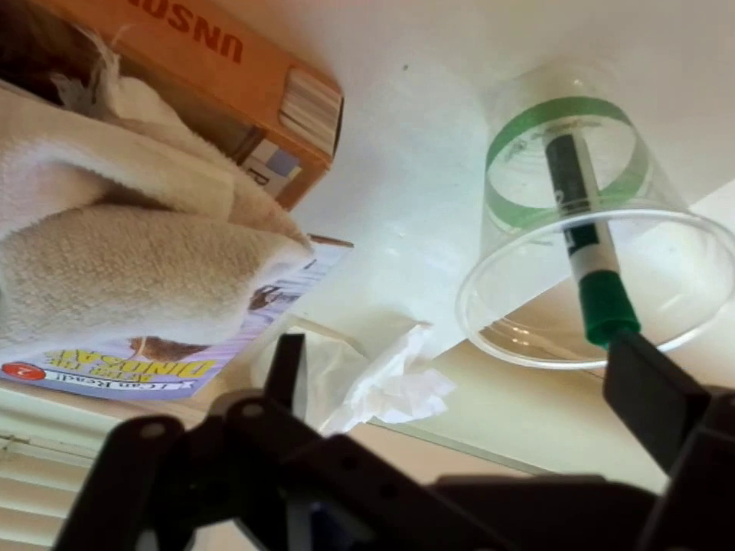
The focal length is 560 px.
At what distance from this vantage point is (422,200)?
31.4cm

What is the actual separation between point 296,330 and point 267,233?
219 millimetres

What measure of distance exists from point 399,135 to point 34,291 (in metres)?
0.17

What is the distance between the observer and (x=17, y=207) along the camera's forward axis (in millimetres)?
168

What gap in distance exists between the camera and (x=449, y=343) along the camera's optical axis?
441mm

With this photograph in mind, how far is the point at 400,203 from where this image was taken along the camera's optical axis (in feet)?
1.04

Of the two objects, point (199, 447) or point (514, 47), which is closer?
point (199, 447)

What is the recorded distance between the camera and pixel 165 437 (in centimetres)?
10.2

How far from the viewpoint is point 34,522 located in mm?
395

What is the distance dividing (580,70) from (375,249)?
0.15 m

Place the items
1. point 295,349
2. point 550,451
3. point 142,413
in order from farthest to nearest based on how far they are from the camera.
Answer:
point 550,451 > point 142,413 > point 295,349

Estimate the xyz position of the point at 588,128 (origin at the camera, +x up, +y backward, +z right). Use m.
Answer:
(0.057, -0.219, 0.085)

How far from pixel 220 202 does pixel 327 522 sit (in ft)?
0.45

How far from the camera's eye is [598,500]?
92mm

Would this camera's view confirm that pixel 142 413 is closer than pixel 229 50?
No

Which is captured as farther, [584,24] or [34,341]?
[584,24]

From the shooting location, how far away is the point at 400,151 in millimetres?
287

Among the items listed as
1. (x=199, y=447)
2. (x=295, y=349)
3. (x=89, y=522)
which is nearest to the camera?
(x=89, y=522)

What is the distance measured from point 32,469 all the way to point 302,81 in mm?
358

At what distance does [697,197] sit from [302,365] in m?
0.26

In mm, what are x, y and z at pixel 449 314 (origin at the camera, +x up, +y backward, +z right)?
(-29, -407, 59)

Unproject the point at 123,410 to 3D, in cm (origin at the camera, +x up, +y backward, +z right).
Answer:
(-10.2, -41.8, -18.3)

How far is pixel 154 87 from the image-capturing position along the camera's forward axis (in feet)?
0.65
